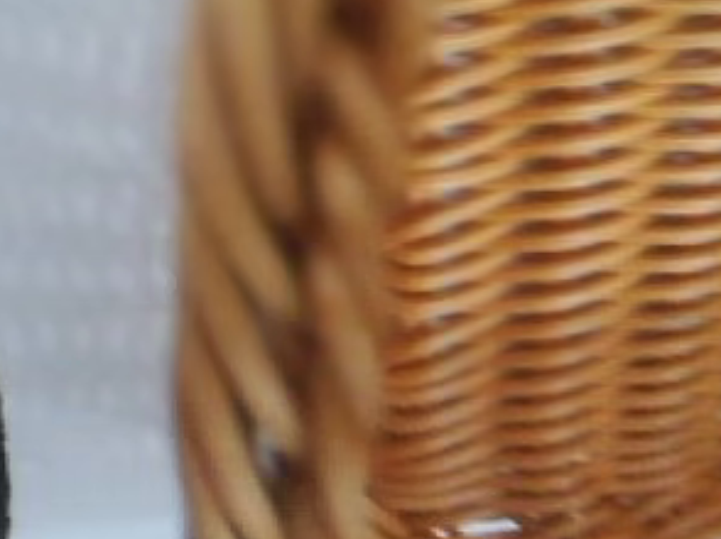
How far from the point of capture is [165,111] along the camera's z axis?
0.17m

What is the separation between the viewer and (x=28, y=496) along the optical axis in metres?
0.20

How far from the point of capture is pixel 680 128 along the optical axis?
18.3cm

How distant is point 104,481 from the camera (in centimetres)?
20.3

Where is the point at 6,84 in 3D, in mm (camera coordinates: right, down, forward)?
(-45, -24, 165)

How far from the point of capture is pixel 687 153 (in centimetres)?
18.5

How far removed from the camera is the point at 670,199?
0.19 meters

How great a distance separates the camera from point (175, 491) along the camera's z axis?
0.685 ft

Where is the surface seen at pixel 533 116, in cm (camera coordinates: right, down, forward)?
(2.4, -2.1, 17.3)

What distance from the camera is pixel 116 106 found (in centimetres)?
17.2

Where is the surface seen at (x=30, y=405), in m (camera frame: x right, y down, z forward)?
(-0.048, 0.020, 0.192)

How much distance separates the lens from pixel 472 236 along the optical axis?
0.18 m
